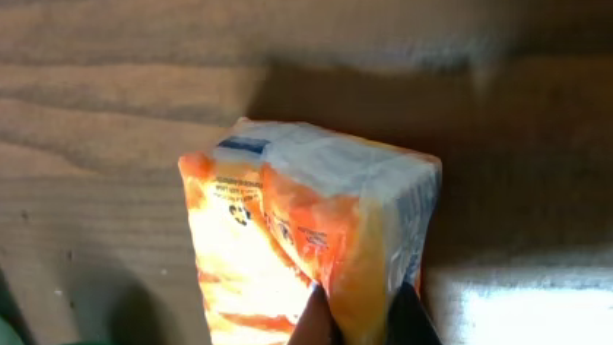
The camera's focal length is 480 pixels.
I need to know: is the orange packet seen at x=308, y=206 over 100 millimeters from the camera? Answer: No.
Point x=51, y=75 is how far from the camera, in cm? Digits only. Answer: 15.1
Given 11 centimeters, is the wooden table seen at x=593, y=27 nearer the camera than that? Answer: Yes.
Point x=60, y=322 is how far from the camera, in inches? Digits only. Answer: 8.6
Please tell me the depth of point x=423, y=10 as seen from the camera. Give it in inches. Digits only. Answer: 3.2
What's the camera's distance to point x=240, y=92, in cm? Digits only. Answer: 11.1
